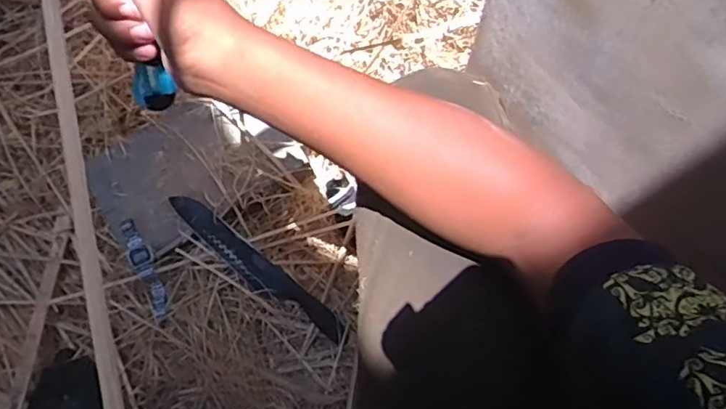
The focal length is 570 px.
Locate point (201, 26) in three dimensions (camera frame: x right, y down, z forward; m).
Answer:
(-0.093, -0.102, 0.323)

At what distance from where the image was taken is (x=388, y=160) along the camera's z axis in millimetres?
357

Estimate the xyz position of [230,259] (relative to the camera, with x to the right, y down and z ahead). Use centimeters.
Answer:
(-18.1, 7.5, 77.6)

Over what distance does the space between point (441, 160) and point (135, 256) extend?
1.838 ft

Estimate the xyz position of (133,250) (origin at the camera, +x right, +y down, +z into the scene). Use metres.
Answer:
(-0.311, 0.062, 0.771)

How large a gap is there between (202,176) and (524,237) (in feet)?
1.812

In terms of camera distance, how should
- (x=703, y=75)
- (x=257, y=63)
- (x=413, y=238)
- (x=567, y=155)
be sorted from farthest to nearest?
1. (x=567, y=155)
2. (x=703, y=75)
3. (x=413, y=238)
4. (x=257, y=63)

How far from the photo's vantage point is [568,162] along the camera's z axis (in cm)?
71.7

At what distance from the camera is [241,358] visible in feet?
2.475

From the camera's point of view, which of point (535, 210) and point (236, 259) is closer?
point (535, 210)

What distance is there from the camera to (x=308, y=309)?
2.581ft

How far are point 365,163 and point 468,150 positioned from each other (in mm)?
65

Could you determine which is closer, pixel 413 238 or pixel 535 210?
pixel 535 210

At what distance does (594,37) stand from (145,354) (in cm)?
68.5

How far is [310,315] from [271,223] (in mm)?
146

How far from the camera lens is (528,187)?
349 mm

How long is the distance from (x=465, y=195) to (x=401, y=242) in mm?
90

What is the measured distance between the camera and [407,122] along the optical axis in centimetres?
34.8

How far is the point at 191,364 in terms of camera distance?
2.545 feet

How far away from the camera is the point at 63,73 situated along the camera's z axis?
342mm

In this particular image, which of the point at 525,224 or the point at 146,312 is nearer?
the point at 525,224

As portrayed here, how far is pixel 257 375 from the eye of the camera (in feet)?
2.454

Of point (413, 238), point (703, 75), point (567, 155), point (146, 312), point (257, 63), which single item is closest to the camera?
point (257, 63)
